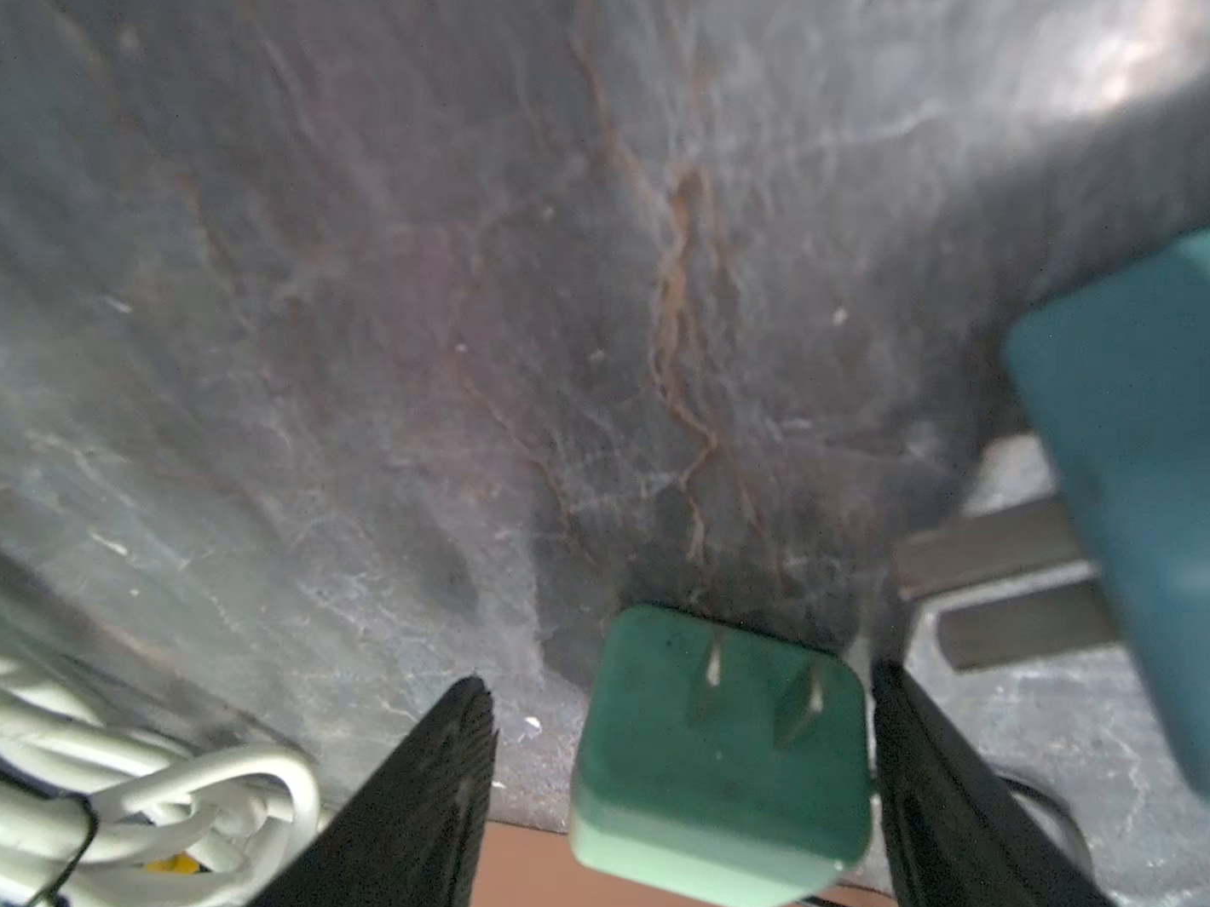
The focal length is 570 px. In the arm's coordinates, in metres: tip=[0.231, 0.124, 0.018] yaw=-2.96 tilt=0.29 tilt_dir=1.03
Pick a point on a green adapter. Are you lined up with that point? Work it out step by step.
Green adapter: pixel (720, 753)
Where the gripper would land: (683, 725)
Error right in the image ≈ 0.007 m
Error up in the image ≈ 0.010 m, ignoring height (the point only appears below the landing spot because of the viewpoint)
Image right, in the arm's axes = (cos(yaw), sin(yaw)) = (cos(-2.96), sin(-2.96)) = (-0.984, -0.181)
Image up, in the arm's axes = (-sin(yaw), cos(yaw)) = (0.181, -0.984)
Move = error right · image right + error up · image up = 0.007 · (-0.984, -0.181) + 0.010 · (0.181, -0.984) = (-0.005, -0.011) m
Target = tip + move = (0.231, 0.124) + (-0.005, -0.011) = (0.226, 0.113) m
Length of the move = √((-0.005)² + (-0.011)²) = 0.012 m
Lined up (within 0.02 m)? 0.012 < 0.02, so yes
